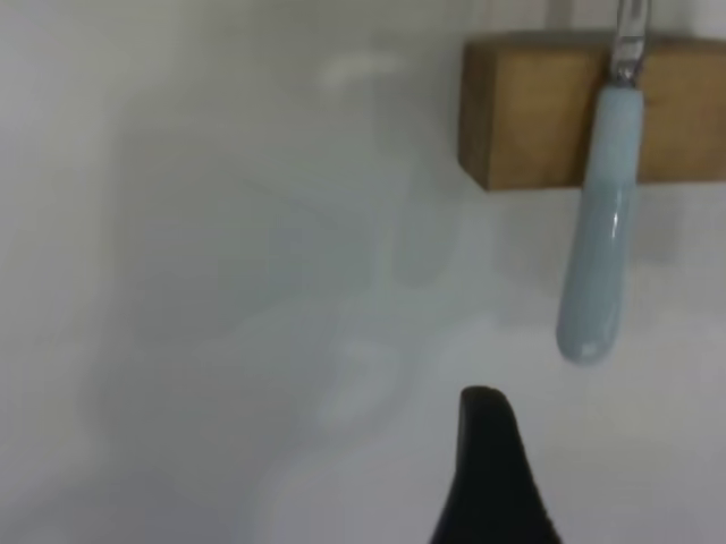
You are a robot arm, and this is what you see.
### At what distance from the camera does the spot at pixel (535, 167) appear? [meters] Format: JSON
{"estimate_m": 0.167}

### At what distance from the camera does the spot at pixel (183, 492) appear? [meters] Format: JSON
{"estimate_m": 0.225}

### At what distance from the camera does the spot at pixel (613, 518) appear? [meters] Format: JSON
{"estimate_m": 0.248}

### At what distance from the camera does the spot at pixel (109, 380) appear? [meters] Format: JSON
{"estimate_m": 0.208}

### At what distance from the camera does the spot at pixel (271, 85) appear? [meters] Format: JSON
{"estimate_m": 0.183}

### At what distance from the camera does the spot at pixel (525, 58) appear? [meters] Format: JSON
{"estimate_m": 0.158}

